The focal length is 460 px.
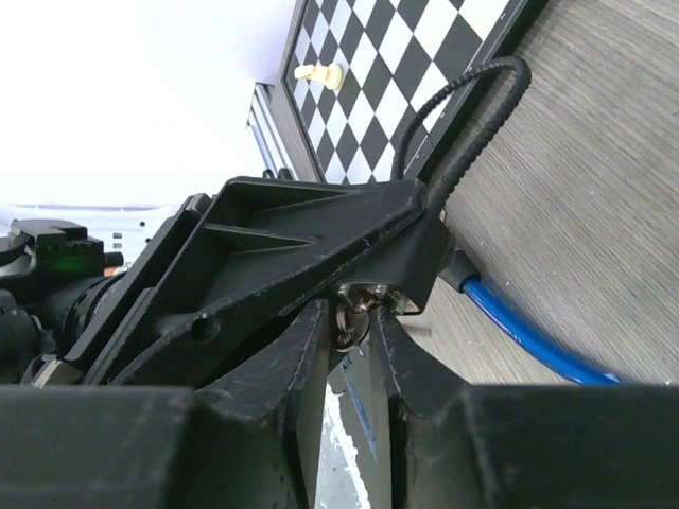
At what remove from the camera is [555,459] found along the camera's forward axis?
0.031 metres

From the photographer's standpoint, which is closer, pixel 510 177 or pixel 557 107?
pixel 557 107

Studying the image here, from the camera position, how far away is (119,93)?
2.312 feet

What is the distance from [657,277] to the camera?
206mm

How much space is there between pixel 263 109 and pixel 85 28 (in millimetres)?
258

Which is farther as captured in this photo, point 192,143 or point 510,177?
point 192,143

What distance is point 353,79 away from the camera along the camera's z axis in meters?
0.422

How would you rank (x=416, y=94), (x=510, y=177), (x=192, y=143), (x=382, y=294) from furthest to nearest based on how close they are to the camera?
1. (x=192, y=143)
2. (x=416, y=94)
3. (x=510, y=177)
4. (x=382, y=294)

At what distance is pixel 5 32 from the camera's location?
60.1cm

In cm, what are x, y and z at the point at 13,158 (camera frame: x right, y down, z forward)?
(-50.7, -15.0, 72.8)

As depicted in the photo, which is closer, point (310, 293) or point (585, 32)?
point (310, 293)

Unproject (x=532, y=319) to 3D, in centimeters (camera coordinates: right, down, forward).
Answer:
(11.6, 3.9, 27.1)

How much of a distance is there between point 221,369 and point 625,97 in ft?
0.732

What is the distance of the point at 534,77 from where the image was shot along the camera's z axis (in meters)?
0.267

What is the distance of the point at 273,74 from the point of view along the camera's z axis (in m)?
0.761

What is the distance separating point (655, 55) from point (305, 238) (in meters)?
0.187

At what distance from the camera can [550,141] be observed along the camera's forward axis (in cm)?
25.8

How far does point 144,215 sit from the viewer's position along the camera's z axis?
1.623ft

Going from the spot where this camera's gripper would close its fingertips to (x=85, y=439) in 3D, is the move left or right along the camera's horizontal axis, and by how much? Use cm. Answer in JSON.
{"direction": "left", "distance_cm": 2.1}

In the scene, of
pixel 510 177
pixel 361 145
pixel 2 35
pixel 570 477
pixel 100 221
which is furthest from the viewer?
pixel 2 35

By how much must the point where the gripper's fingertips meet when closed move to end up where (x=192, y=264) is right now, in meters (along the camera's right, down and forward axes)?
(-0.055, -0.014, 0.014)

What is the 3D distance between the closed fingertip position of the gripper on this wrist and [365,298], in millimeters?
7

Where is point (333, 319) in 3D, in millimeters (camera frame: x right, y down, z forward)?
(-2, 22, 155)

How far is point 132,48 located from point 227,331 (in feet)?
2.174

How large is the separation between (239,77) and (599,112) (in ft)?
2.076

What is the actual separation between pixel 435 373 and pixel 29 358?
0.184 meters

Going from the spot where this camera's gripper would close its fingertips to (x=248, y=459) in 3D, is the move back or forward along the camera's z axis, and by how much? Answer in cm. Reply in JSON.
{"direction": "back", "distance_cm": 9.9}
